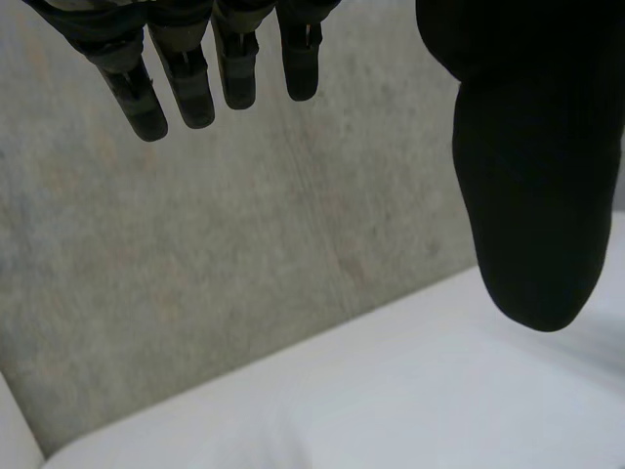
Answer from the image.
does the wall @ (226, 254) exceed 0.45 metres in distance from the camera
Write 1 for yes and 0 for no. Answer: 1
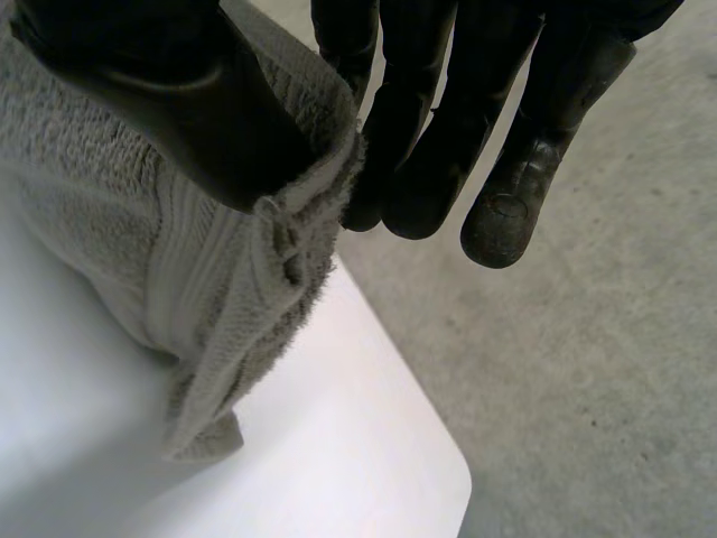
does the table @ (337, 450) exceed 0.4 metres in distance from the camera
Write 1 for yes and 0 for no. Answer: 1
